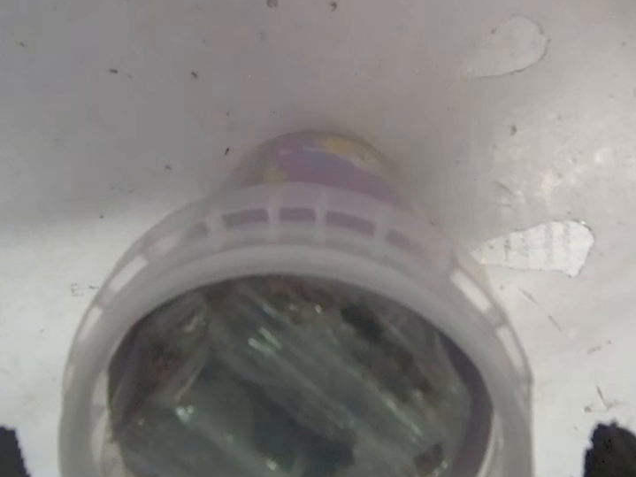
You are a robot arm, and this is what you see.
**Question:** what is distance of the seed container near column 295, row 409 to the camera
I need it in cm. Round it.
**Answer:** It's 9 cm away.

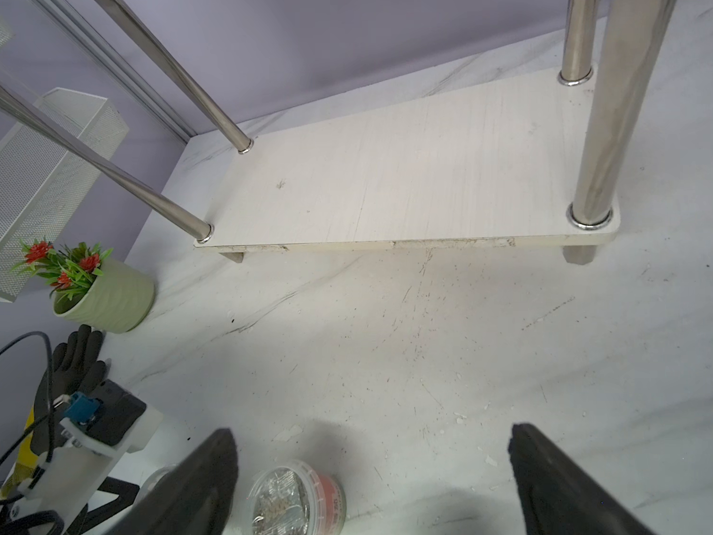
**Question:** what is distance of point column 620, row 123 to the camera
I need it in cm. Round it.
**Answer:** It's 17 cm away.

